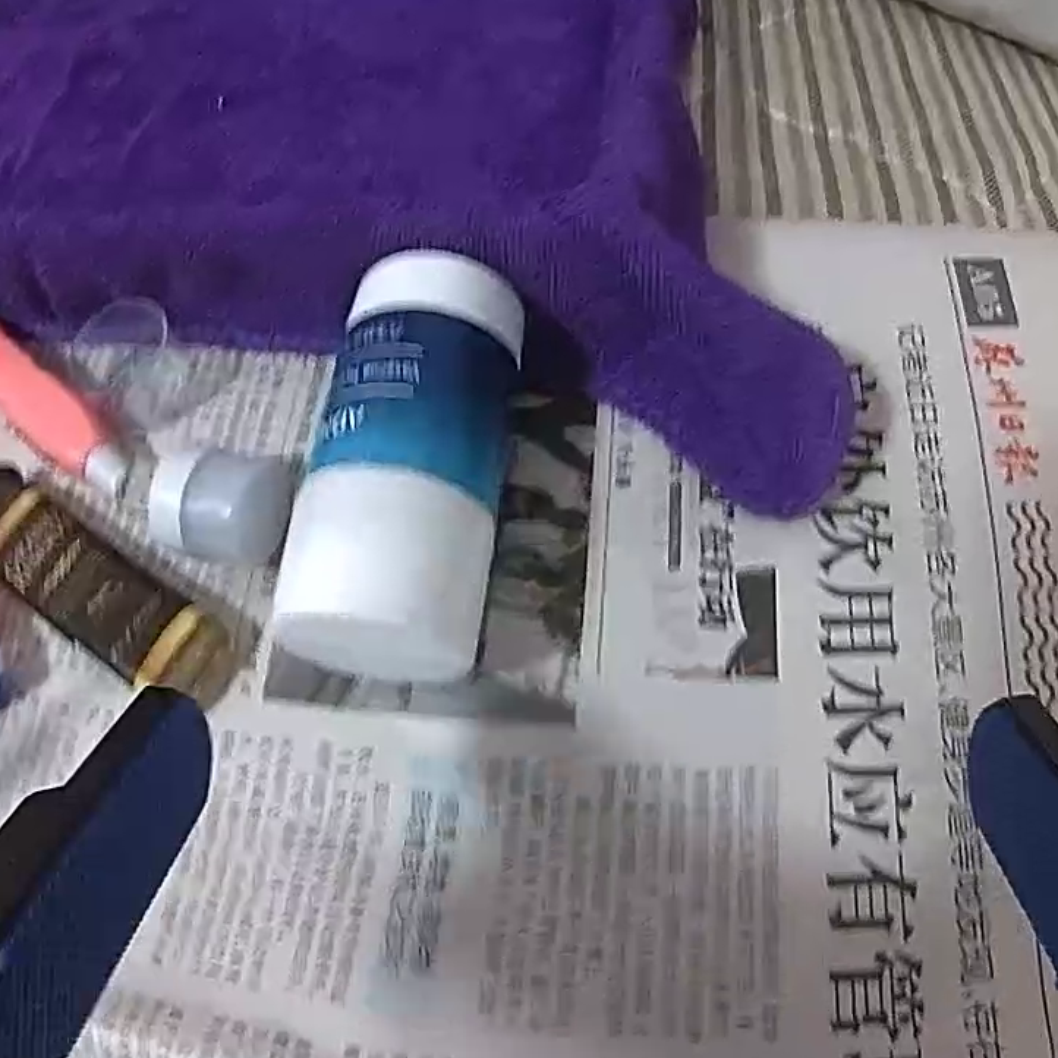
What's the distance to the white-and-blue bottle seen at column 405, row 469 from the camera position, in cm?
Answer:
15
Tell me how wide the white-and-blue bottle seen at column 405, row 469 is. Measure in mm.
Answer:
35
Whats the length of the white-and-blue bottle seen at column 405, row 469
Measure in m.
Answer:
0.08
